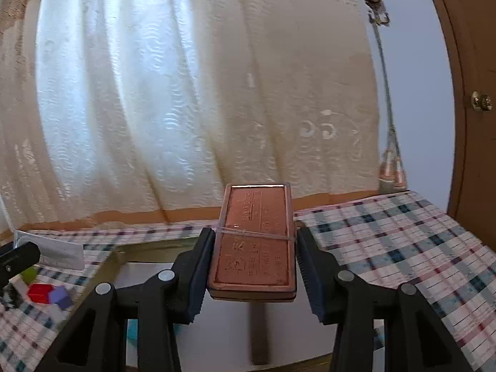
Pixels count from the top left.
1. How wide does the copper tin measure? I need it in centimetres. Tell me briefly.
About 4.1 centimetres, judging by the image.
2. If I'm looking through this camera, how far away is the copper tin? I need it in centimetres. Tell me briefly.
Estimated at 10.8 centimetres.
